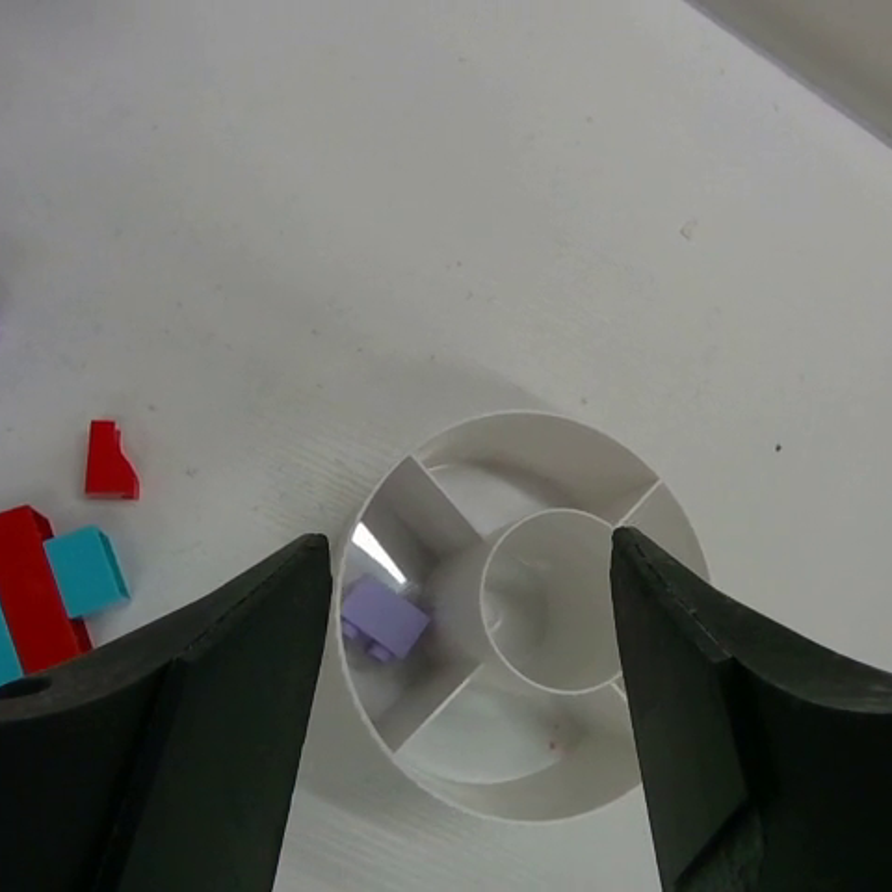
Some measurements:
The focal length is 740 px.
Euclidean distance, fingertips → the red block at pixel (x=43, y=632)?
208 millimetres
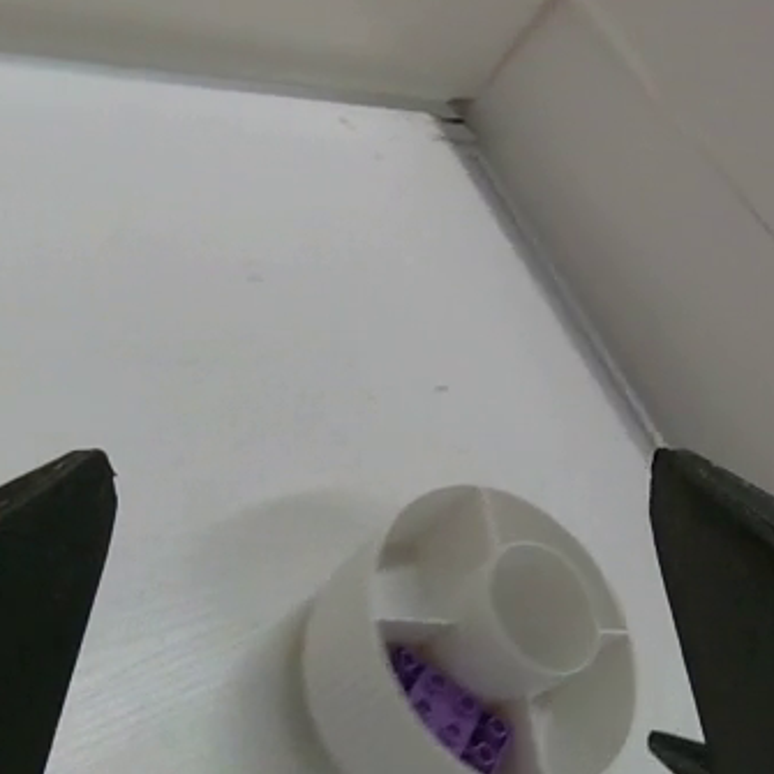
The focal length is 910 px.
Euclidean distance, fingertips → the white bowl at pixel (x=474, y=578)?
257 millimetres
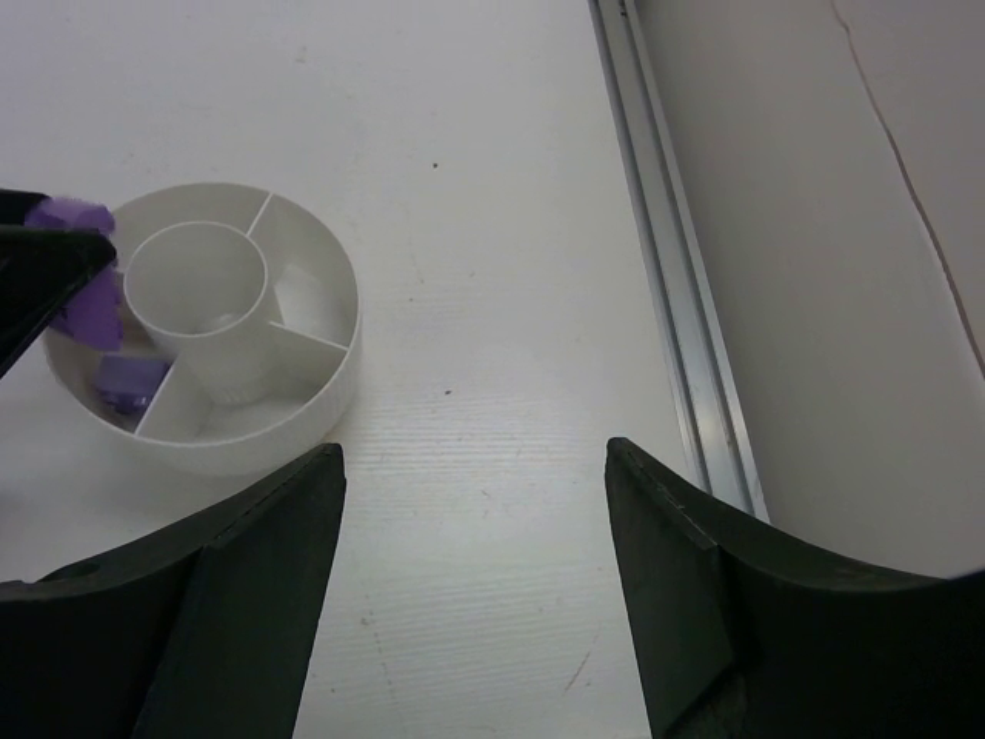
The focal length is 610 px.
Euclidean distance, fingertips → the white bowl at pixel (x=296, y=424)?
174 millimetres
